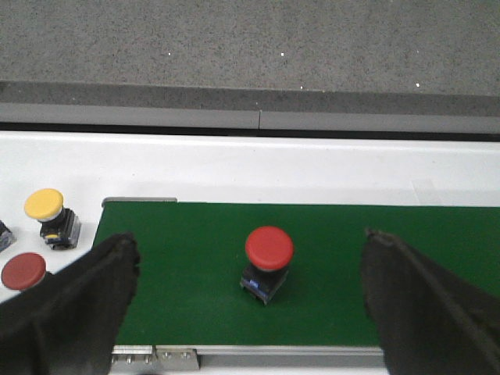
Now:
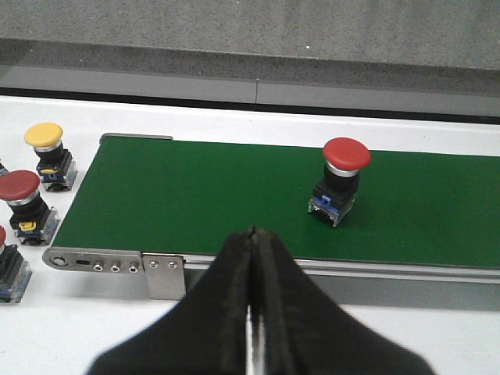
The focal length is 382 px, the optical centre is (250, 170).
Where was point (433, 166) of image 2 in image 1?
[445, 223]
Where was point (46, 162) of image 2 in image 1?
[49, 228]
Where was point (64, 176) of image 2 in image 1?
[69, 238]
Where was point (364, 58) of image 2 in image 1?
[373, 88]
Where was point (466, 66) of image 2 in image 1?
[481, 93]
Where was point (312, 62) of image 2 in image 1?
[318, 94]
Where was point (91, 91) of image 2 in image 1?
[86, 123]
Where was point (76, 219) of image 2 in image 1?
hidden
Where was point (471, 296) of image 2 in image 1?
hidden
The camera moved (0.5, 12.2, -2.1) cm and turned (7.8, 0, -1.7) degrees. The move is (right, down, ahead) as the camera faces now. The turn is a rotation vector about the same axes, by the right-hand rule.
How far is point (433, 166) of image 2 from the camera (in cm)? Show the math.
Match in image 1: (445, 223)
Lens distortion: small
With the camera's turn undone = (445, 223) rotated by (-7.8, 0, 1.7) degrees = (448, 283)
Parallax in y = 283 − 166 = 117 px
Pixels from centre = 283 − 170 = 113 px
Depth = (focal length × move down − pixels from centre × move ahead) / parallax = (382 × 12.2 − 113 × (-2.1)) / 117 = (4660.4 − (-237.3)) / 117 = 4897.7 / 117 = 41.9 cm
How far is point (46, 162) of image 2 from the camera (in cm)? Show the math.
Match in image 1: (49, 228)
Lens distortion: small
With the camera's turn undone = (49, 228) rotated by (-7.8, 0, 1.7) degrees = (41, 276)
Parallax in y = 276 − 162 = 114 px
Pixels from centre = 276 − 170 = 106 px
Depth = (focal length × move down − pixels from centre × move ahead) / parallax = (382 × 12.2 − 106 × (-2.1)) / 114 = (4660.4 − (-222.6)) / 114 = 4883 / 114 = 42.8 cm
